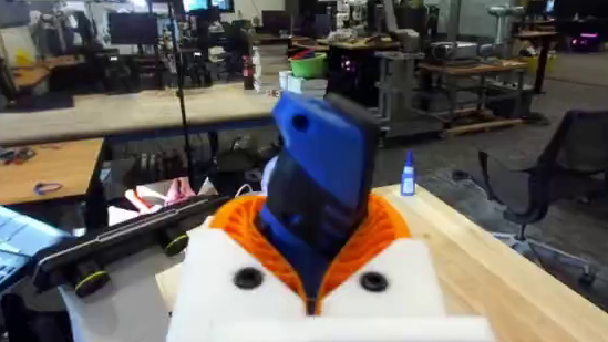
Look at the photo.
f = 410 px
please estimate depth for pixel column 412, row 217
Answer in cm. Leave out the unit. 90.2
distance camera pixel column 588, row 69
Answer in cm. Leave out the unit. 516.4
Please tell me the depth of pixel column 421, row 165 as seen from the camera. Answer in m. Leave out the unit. 3.255
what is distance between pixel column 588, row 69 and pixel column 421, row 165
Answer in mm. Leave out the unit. 3525
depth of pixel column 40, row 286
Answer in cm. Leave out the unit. 23.3
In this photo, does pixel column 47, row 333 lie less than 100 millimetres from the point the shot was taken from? Nope
